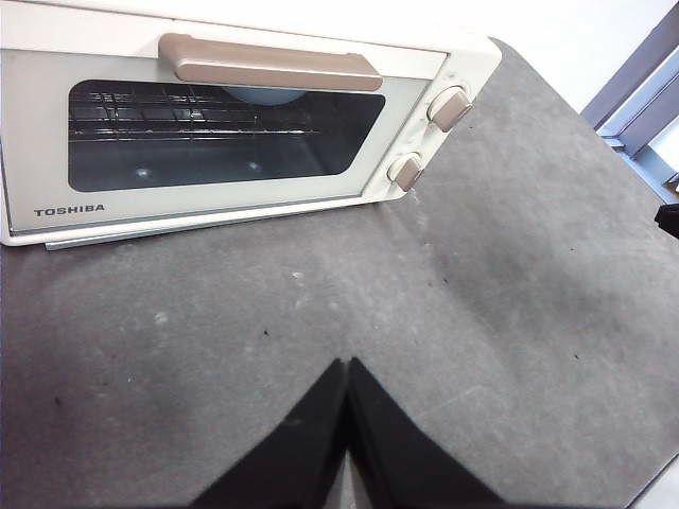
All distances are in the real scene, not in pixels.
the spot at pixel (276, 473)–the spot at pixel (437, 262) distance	484 millimeters
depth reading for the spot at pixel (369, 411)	90 millimeters
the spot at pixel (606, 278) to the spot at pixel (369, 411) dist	685 millimeters
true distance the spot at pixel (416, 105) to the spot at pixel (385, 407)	359 millimeters
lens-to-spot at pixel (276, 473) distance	74 millimeters
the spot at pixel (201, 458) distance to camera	319 millimeters
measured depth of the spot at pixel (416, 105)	410 millimeters
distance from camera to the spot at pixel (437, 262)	544 millimeters
